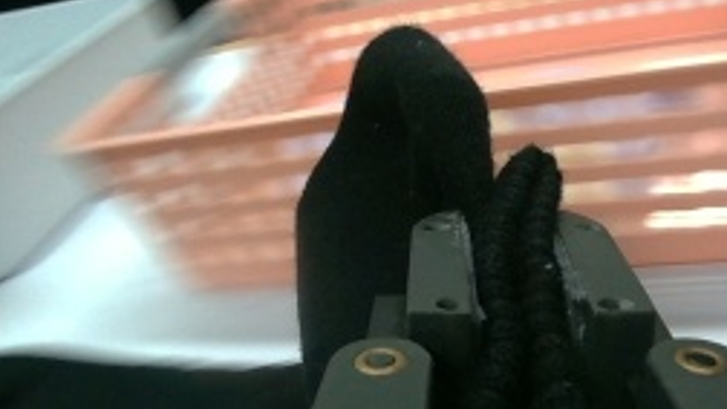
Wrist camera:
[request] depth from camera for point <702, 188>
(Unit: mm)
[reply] 187 mm
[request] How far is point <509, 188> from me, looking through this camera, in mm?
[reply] 106 mm
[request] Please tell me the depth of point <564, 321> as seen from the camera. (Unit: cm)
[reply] 8.0 cm
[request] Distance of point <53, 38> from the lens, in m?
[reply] 0.531 m
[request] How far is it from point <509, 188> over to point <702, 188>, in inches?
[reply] 4.6 in
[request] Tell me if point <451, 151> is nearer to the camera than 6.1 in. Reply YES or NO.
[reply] YES
